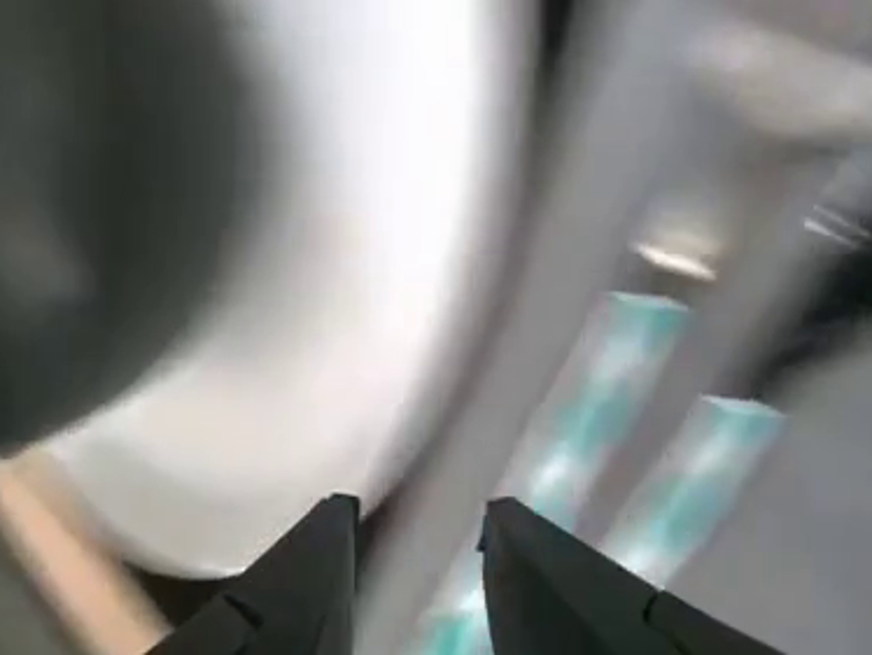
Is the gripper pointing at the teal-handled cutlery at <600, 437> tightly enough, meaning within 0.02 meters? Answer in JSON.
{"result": false}

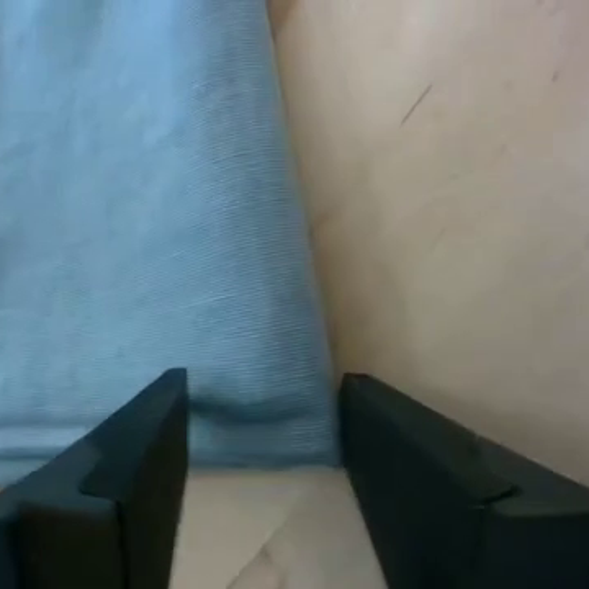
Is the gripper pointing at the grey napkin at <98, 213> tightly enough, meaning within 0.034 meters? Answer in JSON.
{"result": false}

